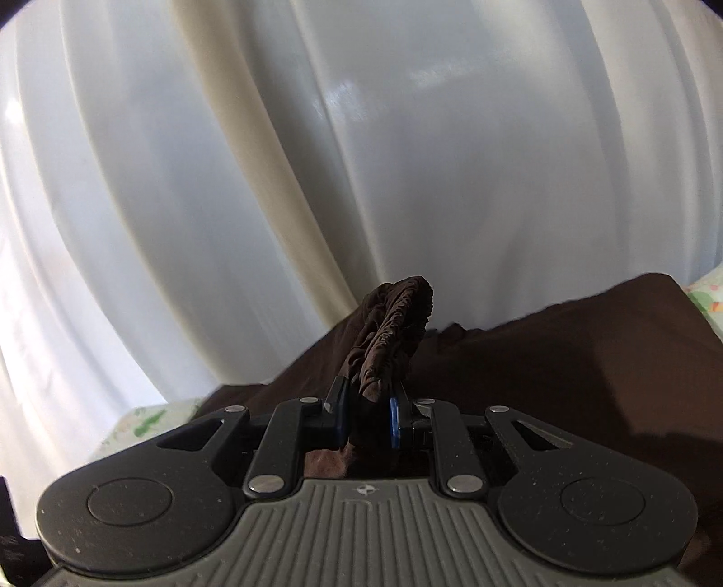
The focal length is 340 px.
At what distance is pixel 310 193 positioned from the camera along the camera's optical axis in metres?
0.334

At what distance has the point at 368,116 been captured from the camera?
29.1 cm

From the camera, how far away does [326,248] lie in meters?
0.354

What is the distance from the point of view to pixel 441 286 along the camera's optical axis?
1.249 ft

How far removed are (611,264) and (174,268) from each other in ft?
1.830

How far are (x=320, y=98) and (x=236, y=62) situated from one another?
9.4 cm

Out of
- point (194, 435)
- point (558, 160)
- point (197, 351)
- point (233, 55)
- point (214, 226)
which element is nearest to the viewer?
point (194, 435)

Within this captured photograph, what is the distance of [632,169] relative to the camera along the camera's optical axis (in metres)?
0.268

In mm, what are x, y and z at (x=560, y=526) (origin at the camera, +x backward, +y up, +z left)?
(-41, -35, -32)

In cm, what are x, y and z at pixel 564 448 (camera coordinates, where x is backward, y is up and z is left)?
(-6.6, -3.2, -4.6)

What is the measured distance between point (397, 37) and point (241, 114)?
0.168 m

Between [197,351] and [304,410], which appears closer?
[304,410]

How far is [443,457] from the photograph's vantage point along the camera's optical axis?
6.6 cm

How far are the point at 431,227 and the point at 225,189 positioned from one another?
23.3cm

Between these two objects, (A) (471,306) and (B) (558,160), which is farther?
(A) (471,306)

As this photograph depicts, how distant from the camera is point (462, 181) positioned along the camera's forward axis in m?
0.320

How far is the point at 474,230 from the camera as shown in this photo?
345 millimetres
